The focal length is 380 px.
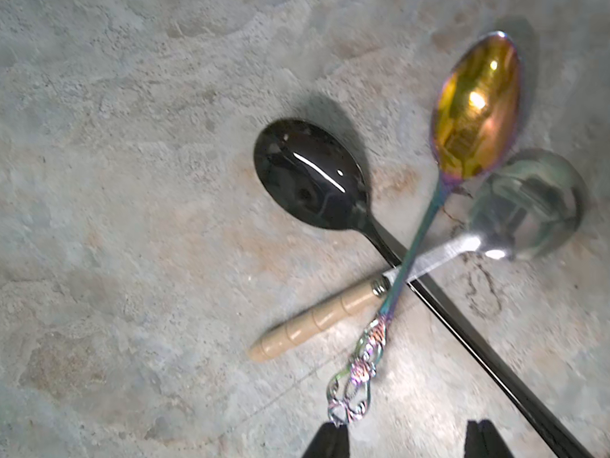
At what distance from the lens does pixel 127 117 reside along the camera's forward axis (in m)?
0.212

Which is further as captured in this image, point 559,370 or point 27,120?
point 27,120

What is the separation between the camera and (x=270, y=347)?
192mm

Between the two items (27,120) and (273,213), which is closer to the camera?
(273,213)

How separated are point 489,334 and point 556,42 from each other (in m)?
0.115

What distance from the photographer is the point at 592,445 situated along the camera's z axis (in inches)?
5.61

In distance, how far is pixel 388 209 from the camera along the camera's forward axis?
6.55 inches

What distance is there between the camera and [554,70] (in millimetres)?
131

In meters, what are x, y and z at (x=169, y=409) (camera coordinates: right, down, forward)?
(-0.069, 0.091, 0.231)

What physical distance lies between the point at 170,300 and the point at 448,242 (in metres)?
0.145

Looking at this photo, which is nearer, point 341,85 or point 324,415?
point 341,85

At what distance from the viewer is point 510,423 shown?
6.17 inches

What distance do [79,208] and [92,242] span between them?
18 millimetres

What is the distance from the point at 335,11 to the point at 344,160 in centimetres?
5.9

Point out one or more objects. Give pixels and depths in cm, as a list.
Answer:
- ornate handle [366, 354]: 18.0 cm
- wooden handle [315, 321]: 18.3 cm
- glossy black spoon [315, 177]: 16.6 cm

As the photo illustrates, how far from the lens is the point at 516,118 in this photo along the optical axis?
0.448 ft

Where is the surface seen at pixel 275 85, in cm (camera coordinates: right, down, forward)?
(-1.1, -6.0, 17.9)

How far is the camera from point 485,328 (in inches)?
6.13
